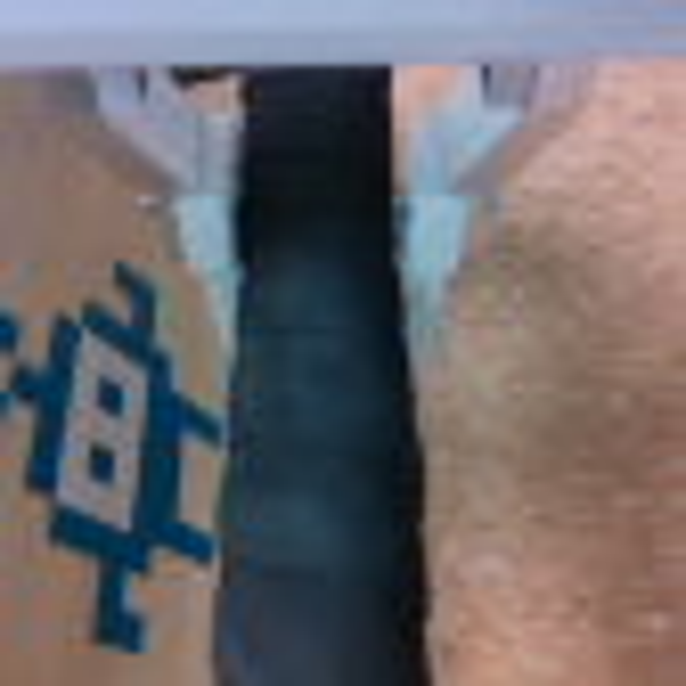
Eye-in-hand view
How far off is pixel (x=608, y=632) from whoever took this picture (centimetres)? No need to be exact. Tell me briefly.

Estimated at 24 cm.

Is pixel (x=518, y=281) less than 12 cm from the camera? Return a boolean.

false

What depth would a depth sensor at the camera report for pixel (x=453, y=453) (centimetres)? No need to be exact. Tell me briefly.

About 29 cm.

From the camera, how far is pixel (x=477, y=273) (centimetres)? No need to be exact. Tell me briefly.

31 cm, roughly.

